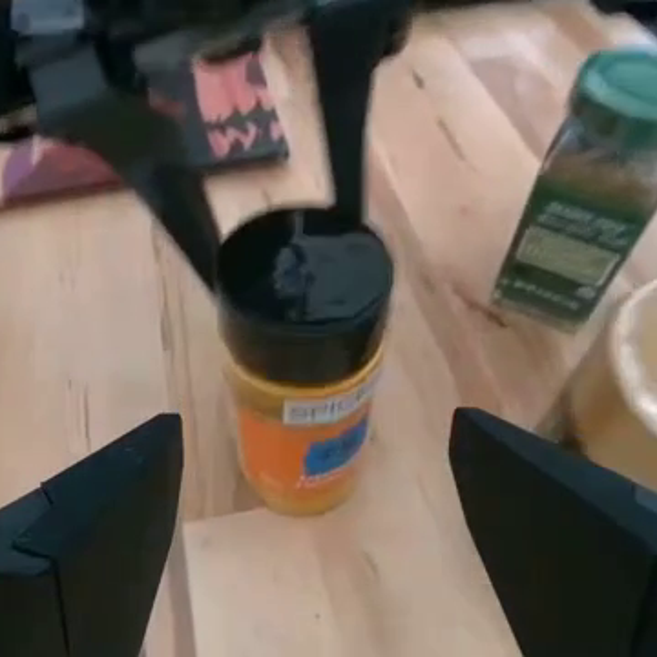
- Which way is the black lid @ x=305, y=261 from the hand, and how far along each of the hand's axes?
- left: 0.1 inches, then up: 0.9 inches, then forward: 2.0 inches
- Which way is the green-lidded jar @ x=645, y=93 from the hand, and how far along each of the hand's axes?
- right: 4.4 inches, then up: 2.5 inches, then forward: 4.3 inches
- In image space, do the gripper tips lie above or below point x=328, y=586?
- above
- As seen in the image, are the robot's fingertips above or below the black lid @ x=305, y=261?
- below
